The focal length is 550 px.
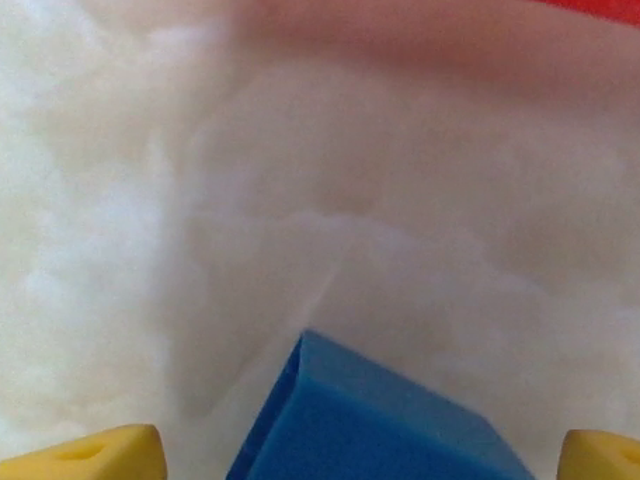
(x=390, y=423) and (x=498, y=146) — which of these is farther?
(x=498, y=146)

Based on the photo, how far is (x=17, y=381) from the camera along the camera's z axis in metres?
0.100

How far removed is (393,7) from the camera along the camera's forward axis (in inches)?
3.82

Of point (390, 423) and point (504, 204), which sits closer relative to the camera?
point (390, 423)

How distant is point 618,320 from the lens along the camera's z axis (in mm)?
100

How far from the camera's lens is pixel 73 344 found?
0.099 meters

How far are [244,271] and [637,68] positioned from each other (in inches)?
3.17

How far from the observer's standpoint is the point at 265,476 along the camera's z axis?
0.223 ft

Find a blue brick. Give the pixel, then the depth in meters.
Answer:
(381, 473), 0.068 meters

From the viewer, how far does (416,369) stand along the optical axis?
0.100 meters

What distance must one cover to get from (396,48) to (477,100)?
1.7cm

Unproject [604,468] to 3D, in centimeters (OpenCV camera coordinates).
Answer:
(4.0, 3.2, 7.5)

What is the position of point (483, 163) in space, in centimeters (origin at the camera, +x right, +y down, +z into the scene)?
(3.0, -1.4, 9.8)

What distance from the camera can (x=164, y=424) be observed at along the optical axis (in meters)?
0.100

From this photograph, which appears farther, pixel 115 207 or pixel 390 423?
pixel 115 207

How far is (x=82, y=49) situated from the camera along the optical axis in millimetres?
97

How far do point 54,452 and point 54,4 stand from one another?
72 millimetres

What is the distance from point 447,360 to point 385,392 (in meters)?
0.024
